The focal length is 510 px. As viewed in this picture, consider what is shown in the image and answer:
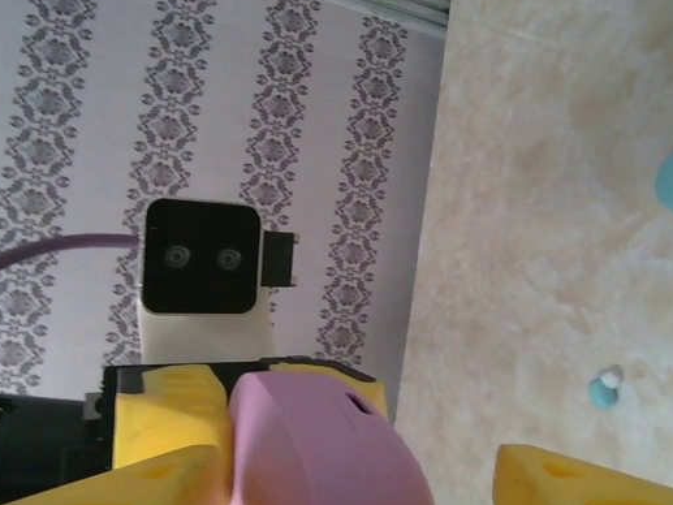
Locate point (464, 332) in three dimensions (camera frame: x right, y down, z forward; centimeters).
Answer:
(13.7, 8.6, 54.1)

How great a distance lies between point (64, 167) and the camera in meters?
0.629

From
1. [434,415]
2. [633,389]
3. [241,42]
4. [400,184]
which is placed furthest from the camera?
[400,184]

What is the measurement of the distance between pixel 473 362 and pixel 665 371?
0.727 feet

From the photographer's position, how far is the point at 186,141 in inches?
26.45

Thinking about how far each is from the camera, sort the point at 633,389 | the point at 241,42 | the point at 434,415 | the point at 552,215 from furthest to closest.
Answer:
the point at 241,42 → the point at 434,415 → the point at 552,215 → the point at 633,389

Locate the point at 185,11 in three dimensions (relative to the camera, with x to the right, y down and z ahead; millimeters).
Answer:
(-193, -308, 673)

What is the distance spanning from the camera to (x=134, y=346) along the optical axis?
64.8cm

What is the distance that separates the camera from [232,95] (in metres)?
0.689

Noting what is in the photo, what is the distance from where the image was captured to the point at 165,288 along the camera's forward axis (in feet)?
0.591

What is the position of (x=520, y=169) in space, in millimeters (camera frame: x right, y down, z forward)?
(178, -80, 492)

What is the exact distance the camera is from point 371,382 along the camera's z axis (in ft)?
0.487

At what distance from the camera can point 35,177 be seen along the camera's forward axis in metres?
0.620

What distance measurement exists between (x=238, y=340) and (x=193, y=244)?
0.044 metres

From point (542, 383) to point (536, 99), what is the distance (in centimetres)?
26.4

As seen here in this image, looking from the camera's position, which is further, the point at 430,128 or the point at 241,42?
the point at 430,128

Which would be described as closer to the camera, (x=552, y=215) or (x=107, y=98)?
(x=552, y=215)

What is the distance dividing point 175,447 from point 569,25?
488 millimetres

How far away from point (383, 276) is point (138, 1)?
18.76 inches

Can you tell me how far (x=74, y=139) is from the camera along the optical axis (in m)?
0.633

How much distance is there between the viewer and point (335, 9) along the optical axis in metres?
0.732

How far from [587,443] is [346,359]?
0.407 meters

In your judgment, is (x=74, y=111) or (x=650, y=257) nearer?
(x=650, y=257)
